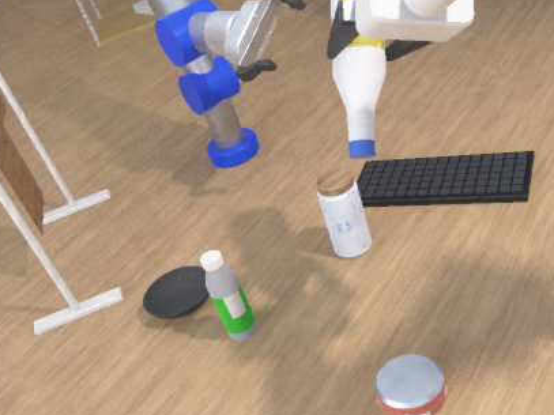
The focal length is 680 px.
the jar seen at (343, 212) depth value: 1.0 metres.
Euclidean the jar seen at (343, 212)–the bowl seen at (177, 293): 0.3 metres.
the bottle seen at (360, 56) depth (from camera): 0.8 metres.
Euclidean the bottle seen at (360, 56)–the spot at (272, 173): 0.6 metres.
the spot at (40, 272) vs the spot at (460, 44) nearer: The spot at (40, 272).
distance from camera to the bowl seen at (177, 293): 1.1 metres.
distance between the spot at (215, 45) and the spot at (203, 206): 0.3 metres.
